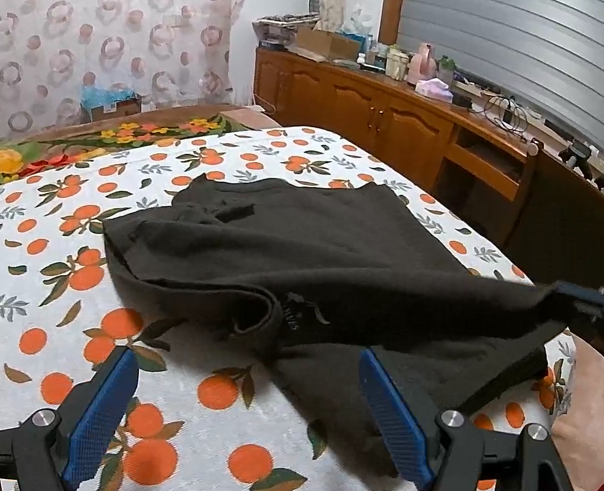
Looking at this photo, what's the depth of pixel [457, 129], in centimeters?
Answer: 113.2 cm
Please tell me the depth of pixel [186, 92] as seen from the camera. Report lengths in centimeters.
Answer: 183.7 cm
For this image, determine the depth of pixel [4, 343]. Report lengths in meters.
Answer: 0.133 m
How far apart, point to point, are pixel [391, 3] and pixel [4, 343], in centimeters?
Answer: 213.0 cm
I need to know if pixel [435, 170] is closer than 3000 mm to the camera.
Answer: Yep
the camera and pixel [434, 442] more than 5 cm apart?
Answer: Yep
